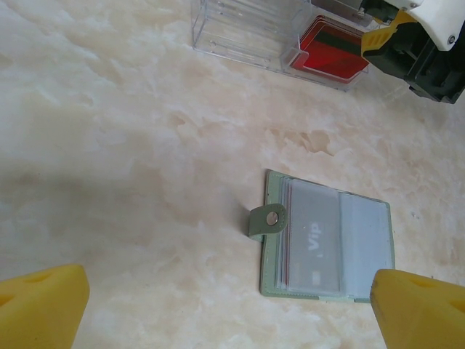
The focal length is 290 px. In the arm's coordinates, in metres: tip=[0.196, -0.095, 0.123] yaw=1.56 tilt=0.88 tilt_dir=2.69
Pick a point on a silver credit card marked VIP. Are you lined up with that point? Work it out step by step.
Silver credit card marked VIP: pixel (314, 243)
Spot straight below the gripper: (150, 275)
Gap right in the image ≈ 0.138 m
Gap up in the image ≈ 0.025 m
Image right, in the arm's axes = (cos(yaw), sin(yaw)) = (cos(1.56), sin(1.56)) = (0.011, 1.000)
Image up, in the arm's axes = (-sin(yaw), cos(yaw)) = (-1.000, 0.011)
Move = gap right × image right + gap up × image up = 0.138 × (0.011, 1.000) + 0.025 × (-1.000, 0.011) = (-0.023, 0.138) m
Goal = tip + move = (0.196, -0.095) + (-0.023, 0.138) = (0.173, 0.043) m
Length of the move = √((-0.023)² + 0.138²) = 0.140 m
Lined up (within 0.02 m)? 0.140 ≥ 0.02, so no
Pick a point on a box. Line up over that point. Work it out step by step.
Box: pixel (247, 33)
Spot straight below the gripper: (150, 275)
Gap right in the image ≈ 0.077 m
Gap up in the image ≈ 0.235 m
Image right, in the arm's axes = (cos(yaw), sin(yaw)) = (cos(1.56), sin(1.56)) = (0.011, 1.000)
Image up, in the arm's axes = (-sin(yaw), cos(yaw)) = (-1.000, 0.011)
Move = gap right × image right + gap up × image up = 0.077 × (0.011, 1.000) + 0.235 × (-1.000, 0.011) = (-0.234, 0.080) m
Goal = tip + move = (0.196, -0.095) + (-0.234, 0.080) = (-0.038, -0.015) m
Length of the move = √((-0.234)² + 0.080²) = 0.247 m
Lined up already (within 0.02 m)? 0.247 ≥ 0.02, so no
